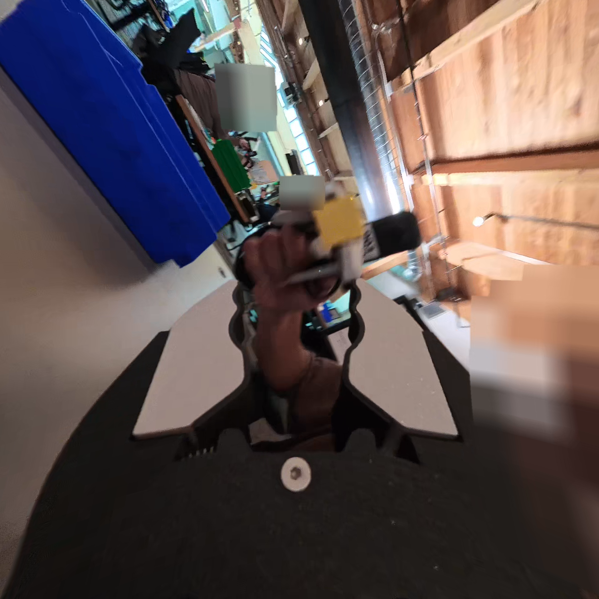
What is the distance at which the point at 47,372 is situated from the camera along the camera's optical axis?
0.171m

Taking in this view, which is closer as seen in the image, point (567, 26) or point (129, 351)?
point (129, 351)

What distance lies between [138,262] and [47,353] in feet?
0.590

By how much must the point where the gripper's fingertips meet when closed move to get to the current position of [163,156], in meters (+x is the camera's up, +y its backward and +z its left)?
(0.165, -0.164, 0.164)

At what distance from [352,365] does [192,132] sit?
1974 mm

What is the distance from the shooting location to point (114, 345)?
0.231 meters

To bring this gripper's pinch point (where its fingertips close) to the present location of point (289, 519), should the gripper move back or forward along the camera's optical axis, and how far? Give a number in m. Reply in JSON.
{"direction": "back", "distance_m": 0.100}

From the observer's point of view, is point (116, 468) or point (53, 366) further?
point (53, 366)

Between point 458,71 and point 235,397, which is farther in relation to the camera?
point 458,71

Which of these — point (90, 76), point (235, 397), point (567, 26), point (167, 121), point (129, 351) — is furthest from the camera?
point (567, 26)

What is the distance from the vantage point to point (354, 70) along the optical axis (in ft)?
11.274

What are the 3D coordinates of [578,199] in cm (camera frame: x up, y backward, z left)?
(92.8, -232.6, -258.3)

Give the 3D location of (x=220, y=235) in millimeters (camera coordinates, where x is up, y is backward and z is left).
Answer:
(995, -3901, 1223)

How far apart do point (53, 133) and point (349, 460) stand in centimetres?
44.3

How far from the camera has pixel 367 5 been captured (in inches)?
120.35

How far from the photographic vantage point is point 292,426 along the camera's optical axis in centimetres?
50.4

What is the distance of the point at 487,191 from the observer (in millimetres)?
3189

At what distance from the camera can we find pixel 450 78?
2935mm

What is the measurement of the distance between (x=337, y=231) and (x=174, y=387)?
0.377ft

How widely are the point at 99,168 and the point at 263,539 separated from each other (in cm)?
41.2

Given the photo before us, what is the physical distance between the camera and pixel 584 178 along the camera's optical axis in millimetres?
1873

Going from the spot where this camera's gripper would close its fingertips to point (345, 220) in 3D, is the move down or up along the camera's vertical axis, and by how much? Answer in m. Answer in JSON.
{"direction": "up", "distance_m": 0.036}

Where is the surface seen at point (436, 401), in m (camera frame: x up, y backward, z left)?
(-0.027, -0.067, -0.037)

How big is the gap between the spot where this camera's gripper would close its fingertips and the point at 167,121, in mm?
498

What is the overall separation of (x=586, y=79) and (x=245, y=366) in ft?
10.914

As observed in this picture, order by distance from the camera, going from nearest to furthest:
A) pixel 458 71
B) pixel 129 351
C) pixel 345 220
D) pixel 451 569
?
pixel 451 569 → pixel 345 220 → pixel 129 351 → pixel 458 71

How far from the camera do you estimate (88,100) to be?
0.909 ft
